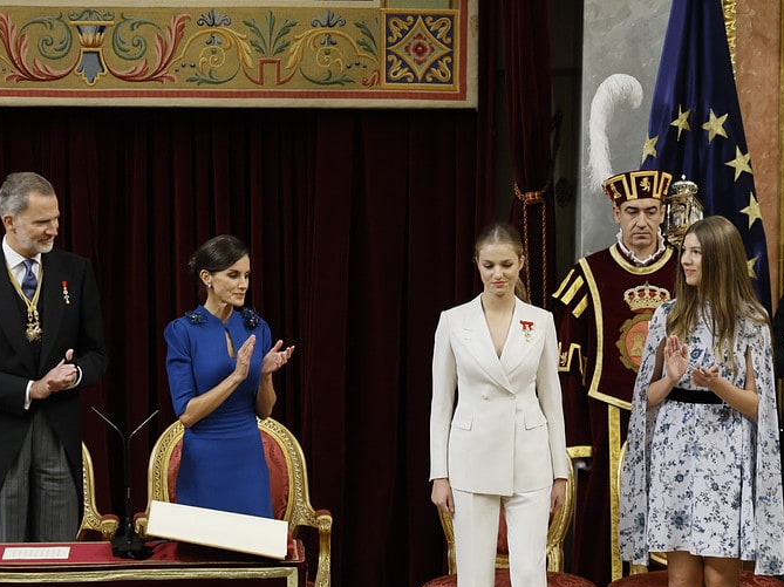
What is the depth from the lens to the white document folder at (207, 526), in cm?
807.0
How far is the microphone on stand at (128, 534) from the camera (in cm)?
817.2
